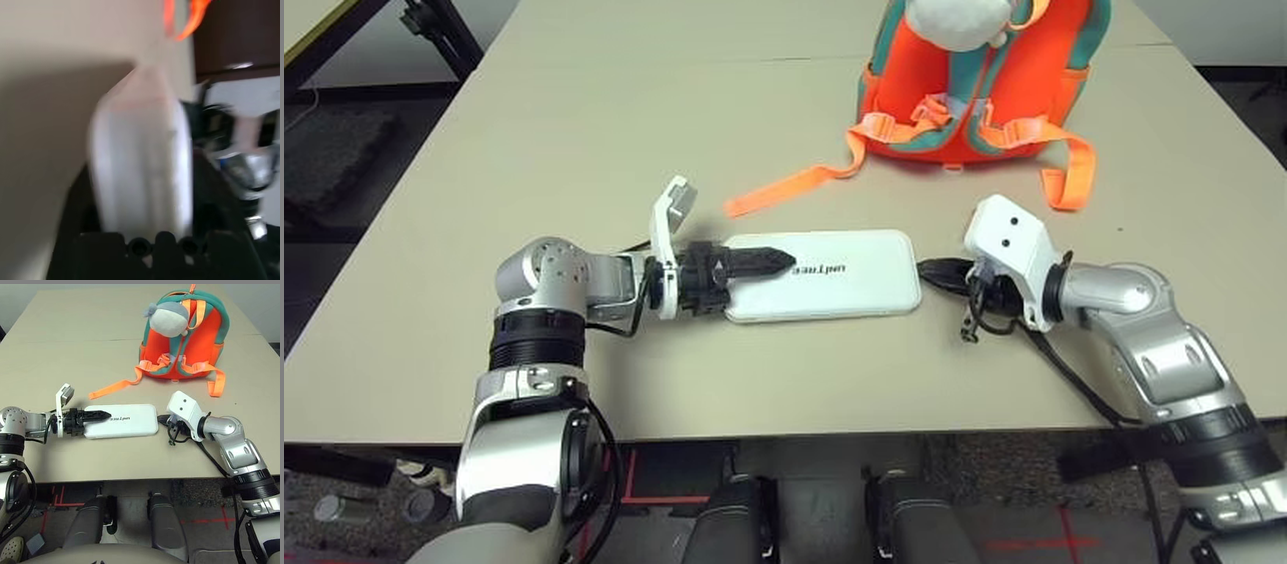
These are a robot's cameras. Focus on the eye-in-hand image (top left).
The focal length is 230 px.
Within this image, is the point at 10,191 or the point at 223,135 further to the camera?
the point at 223,135

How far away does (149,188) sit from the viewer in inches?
2.87

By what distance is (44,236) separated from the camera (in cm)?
10.7

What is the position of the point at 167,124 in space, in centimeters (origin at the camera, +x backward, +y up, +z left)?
(-7.1, 0.5, -0.8)

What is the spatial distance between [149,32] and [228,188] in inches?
9.30

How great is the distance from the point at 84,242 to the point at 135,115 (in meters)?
0.039

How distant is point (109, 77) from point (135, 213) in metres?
0.122

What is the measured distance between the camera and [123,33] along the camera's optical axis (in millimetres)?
198

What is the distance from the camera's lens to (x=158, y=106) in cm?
7.1

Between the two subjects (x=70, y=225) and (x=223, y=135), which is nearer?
(x=70, y=225)

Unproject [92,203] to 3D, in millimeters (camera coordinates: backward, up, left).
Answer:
(-79, -22, 17)

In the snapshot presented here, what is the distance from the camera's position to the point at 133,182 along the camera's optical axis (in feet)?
0.241

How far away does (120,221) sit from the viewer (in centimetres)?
7.6

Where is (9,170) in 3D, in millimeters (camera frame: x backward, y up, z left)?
(-89, -12, 53)

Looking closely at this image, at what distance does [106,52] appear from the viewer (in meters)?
0.166

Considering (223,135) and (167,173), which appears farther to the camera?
(223,135)

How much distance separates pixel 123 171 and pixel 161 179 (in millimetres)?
12

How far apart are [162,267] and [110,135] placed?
0.131ft

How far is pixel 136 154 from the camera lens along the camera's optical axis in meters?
0.073

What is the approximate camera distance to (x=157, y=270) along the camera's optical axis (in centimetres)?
5.7
